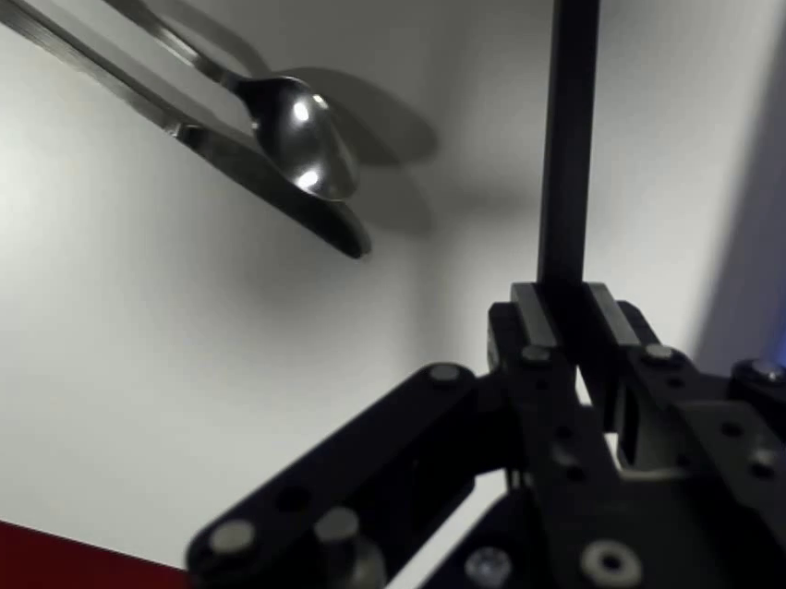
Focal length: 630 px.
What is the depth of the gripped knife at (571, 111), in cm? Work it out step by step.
Physical span ≈ 1.1 cm
Opposite edges: (546, 110), (592, 113)
Span in the image = √((592 − 546)² + (113 − 110)²) = 46 px
Depth = focal length × physical span / span in the image = 630 × 1.1 / 46 = 15.1 cm
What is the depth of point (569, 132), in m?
0.16
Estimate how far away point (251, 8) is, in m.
0.25
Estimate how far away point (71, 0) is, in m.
0.27
